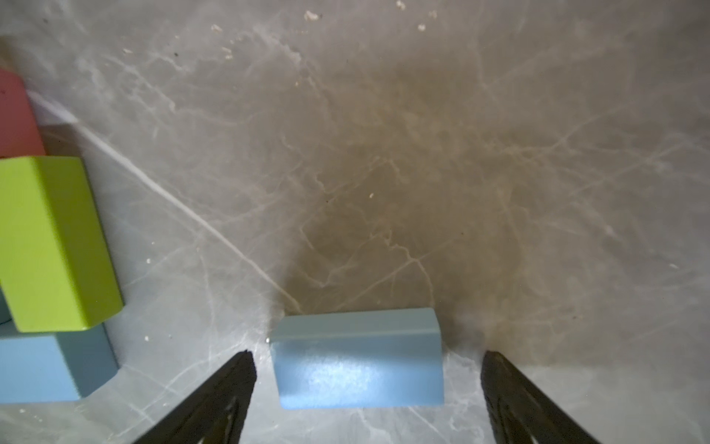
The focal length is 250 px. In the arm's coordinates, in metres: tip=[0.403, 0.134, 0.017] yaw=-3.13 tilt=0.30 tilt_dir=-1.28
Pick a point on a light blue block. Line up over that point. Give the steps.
Light blue block: pixel (348, 359)
Where the gripper would land: (363, 366)
Error right in the picture ≈ -0.005 m
Error up in the picture ≈ 0.006 m
Picture right, in the arm's axes = (cos(yaw), sin(yaw)) = (cos(-3.13), sin(-3.13)) = (-1.000, -0.012)
Picture up, in the arm's axes = (-sin(yaw), cos(yaw)) = (0.012, -1.000)
Move = error right × picture right + error up × picture up = -0.005 × (-1.000, -0.012) + 0.006 × (0.012, -1.000) = (0.005, -0.006) m
Goal = tip + move = (0.403, 0.134) + (0.005, -0.006) = (0.408, 0.128) m
Distance to move = √(0.005² + (-0.006)²) = 0.008 m
Lined up before moving (within 0.02 m)? 0.008 < 0.02, so yes
